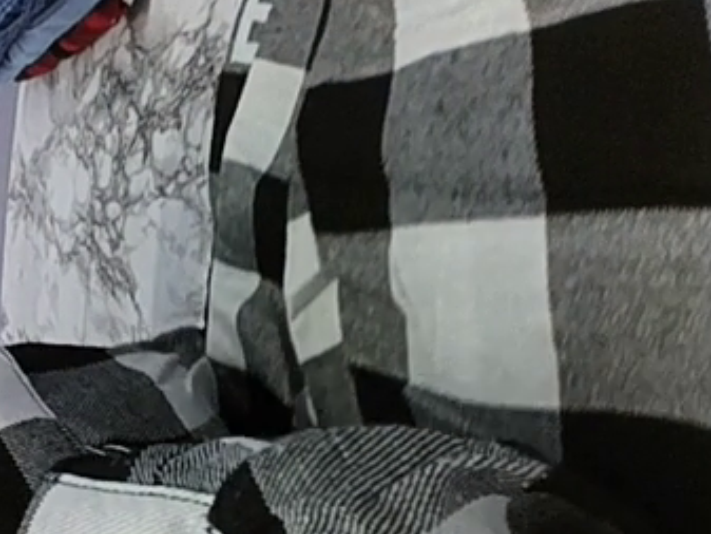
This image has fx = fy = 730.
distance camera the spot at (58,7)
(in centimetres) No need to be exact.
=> That's 36 cm.
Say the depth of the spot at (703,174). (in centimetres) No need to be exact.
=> Somewhere near 12 cm.
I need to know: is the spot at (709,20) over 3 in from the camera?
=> yes
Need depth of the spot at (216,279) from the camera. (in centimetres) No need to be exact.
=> About 25 cm.
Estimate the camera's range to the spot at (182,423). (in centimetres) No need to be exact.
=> The spot at (182,423) sits about 20 cm away.
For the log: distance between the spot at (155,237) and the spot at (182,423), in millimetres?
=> That's roughly 164 mm.
